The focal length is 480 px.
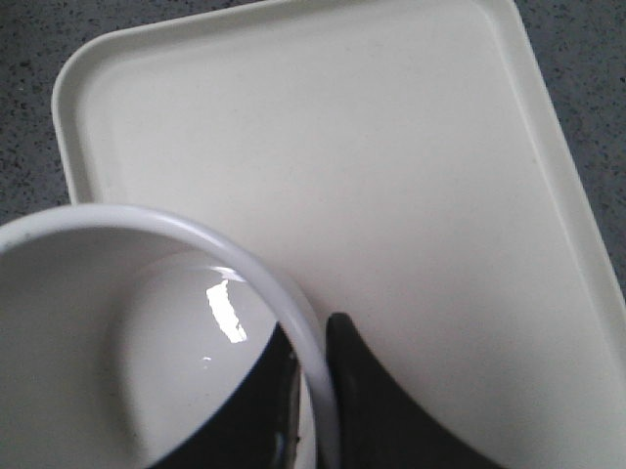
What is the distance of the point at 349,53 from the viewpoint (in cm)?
23.4

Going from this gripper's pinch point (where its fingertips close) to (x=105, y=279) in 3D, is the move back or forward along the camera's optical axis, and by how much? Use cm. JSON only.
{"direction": "forward", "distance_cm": 3.4}

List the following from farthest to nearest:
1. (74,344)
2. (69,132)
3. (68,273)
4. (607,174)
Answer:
(607,174) → (69,132) → (74,344) → (68,273)

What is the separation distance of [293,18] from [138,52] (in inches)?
2.91

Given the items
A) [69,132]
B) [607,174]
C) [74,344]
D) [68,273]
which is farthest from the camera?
[607,174]

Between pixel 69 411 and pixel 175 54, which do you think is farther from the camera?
pixel 175 54

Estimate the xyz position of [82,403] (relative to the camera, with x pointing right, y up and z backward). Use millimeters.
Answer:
(-72, -57, -154)

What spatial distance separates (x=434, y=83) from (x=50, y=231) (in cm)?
19.0

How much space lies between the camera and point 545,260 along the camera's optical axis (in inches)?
8.91

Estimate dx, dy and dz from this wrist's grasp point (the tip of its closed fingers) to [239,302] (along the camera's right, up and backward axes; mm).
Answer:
(-29, 3, -60)

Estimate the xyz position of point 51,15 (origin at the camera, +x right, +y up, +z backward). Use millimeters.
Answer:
(-119, 96, -223)

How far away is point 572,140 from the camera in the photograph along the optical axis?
239mm

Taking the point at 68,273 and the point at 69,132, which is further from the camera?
the point at 69,132

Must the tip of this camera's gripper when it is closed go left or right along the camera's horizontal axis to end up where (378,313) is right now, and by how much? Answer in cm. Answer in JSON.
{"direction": "right", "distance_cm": 2.7}

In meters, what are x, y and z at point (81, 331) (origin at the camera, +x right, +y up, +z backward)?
(-0.073, -0.035, -0.155)

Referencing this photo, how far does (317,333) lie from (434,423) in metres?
0.038

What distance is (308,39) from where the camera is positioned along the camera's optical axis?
233 mm

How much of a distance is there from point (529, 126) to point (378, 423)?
0.675ft

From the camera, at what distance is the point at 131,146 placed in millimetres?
217

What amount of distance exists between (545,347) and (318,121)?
0.480 ft

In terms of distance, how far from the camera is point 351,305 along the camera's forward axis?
215mm

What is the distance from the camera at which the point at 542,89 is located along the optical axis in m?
0.231

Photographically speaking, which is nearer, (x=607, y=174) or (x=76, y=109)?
(x=76, y=109)

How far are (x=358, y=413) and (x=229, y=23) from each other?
196 millimetres

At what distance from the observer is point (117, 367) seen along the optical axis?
0.549ft

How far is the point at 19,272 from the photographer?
11.4 centimetres

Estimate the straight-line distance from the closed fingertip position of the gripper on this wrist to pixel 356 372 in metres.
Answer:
0.032
